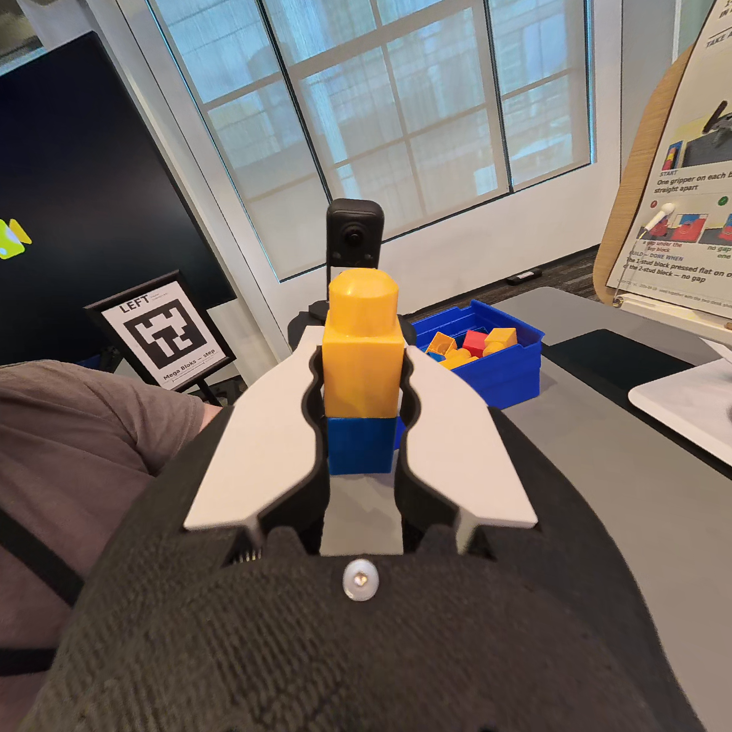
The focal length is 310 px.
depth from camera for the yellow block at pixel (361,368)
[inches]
4.7 inches
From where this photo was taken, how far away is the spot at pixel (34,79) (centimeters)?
106.8 centimeters
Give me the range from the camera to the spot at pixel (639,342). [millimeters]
471 millimeters
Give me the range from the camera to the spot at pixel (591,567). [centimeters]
5.6 centimeters
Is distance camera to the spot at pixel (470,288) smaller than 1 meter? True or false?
false
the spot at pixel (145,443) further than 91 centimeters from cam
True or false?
false
